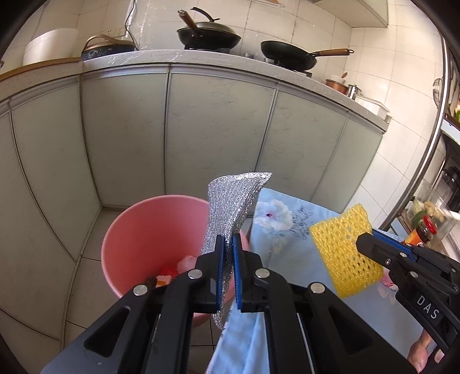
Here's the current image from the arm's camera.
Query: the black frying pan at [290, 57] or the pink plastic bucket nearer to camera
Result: pink plastic bucket
